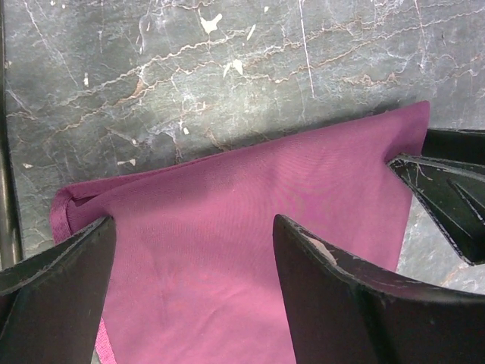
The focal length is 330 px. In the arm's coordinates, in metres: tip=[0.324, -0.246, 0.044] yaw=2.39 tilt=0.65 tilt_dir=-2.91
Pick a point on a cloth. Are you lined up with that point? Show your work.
Cloth: pixel (195, 311)
Going straight down, the gripper lands at: (172, 201)
Error right in the image ≈ 0.017 m
Error up in the image ≈ -0.085 m
Image right, in the arm's axes = (cos(yaw), sin(yaw)) = (cos(2.39), sin(2.39)) = (-0.731, 0.683)
Image up, in the arm's axes = (-sin(yaw), cos(yaw)) = (-0.683, -0.731)
Move = error right × image right + error up × image up = 0.017 × (-0.731, 0.683) + (-0.085) × (-0.683, -0.731) = (0.046, 0.074) m
New position = tip + move = (0.324, -0.246) + (0.046, 0.074) = (0.370, -0.172) m
Distance to move = √(0.046² + 0.074²) = 0.087 m
Lined up (within 0.02 m)? 0.087 ≥ 0.02, so no
